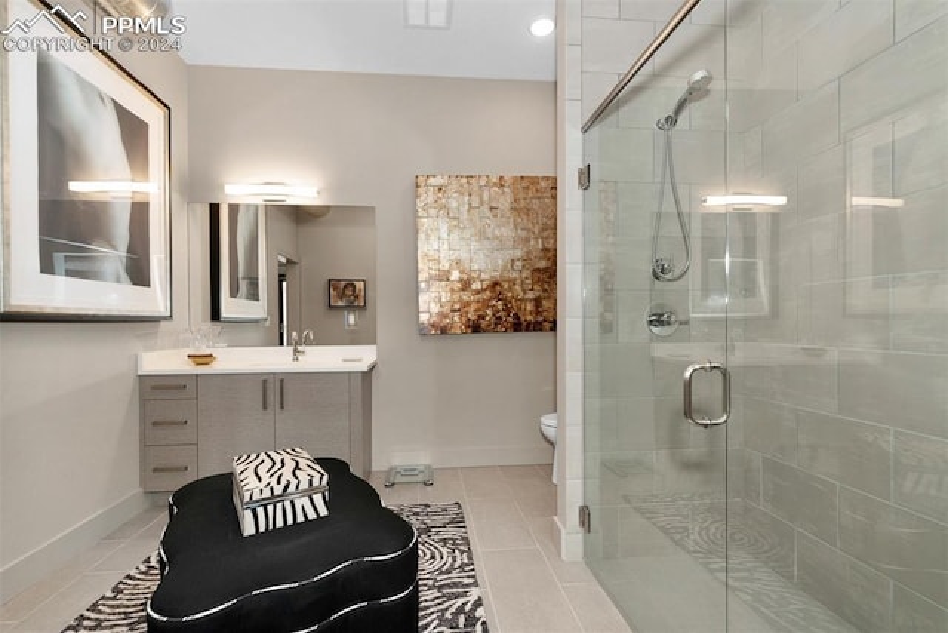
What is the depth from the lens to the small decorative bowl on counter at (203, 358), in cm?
302.7
